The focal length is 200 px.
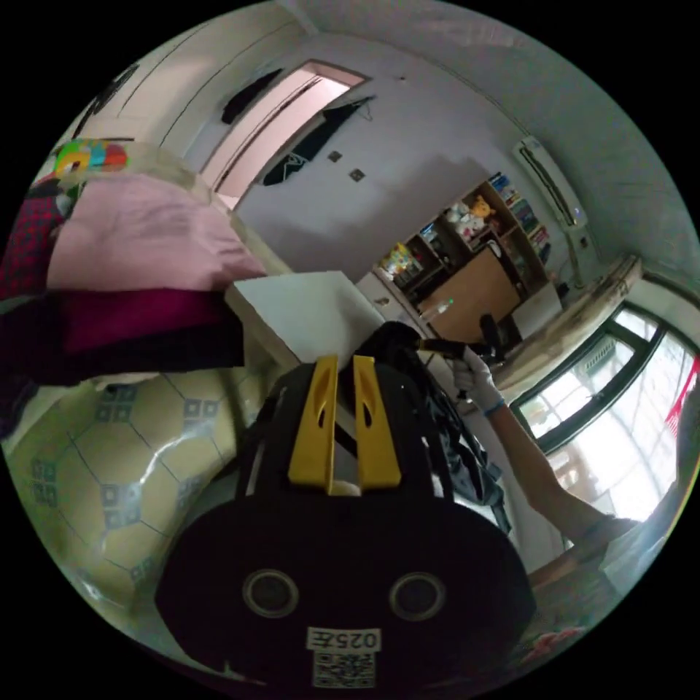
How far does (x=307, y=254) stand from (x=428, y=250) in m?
1.057

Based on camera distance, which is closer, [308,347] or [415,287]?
[308,347]

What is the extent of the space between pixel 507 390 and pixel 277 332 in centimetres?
149.2

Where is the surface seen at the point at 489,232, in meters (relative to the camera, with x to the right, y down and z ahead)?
(1.020, -0.923, 1.161)

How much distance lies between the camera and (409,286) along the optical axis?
151.9cm

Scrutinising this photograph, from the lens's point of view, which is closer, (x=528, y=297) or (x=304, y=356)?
(x=304, y=356)

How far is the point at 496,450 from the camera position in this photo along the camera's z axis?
1041mm

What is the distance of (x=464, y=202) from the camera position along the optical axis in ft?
3.919

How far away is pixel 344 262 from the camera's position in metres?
1.677

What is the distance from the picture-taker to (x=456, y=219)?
1.162m

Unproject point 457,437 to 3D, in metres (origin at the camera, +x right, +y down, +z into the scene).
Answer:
(0.260, 0.204, 0.450)

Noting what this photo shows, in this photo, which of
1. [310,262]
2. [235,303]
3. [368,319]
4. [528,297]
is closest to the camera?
[235,303]

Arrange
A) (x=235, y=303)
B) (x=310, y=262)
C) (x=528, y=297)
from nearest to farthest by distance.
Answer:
(x=235, y=303) → (x=528, y=297) → (x=310, y=262)

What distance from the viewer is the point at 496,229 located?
119.3 centimetres

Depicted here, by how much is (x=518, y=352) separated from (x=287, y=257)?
2149 millimetres

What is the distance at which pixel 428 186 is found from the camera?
1260 mm

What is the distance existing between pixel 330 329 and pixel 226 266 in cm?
19.3

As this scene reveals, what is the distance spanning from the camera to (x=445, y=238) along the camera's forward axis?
1360 millimetres

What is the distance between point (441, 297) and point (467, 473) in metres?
1.230

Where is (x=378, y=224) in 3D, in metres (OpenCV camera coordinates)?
(0.207, -1.098, 1.488)

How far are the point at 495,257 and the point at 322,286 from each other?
1.478m

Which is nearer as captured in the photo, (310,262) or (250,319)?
(250,319)

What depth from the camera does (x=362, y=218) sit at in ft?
4.897
